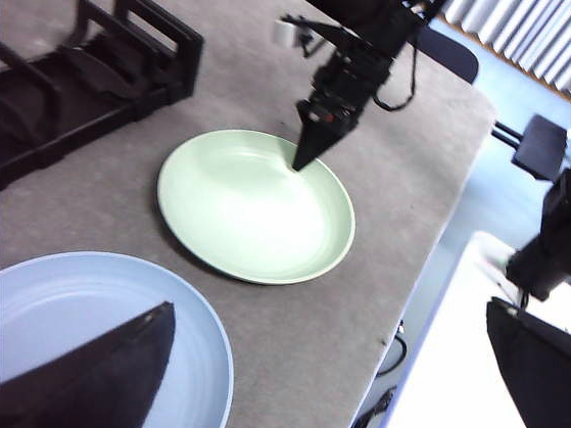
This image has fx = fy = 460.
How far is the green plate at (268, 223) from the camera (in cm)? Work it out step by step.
Real span: about 20.1 cm
Edges: (171, 153), (340, 260)
Span in the image = sqrt((340 - 171)^2 + (260 - 153)^2) = 200 px
Depth = focal length * real span / span in the image = 460 * 20.1 / 200 = 46.2 cm
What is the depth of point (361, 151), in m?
0.624
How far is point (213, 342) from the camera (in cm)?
36.5
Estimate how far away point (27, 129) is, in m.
0.418
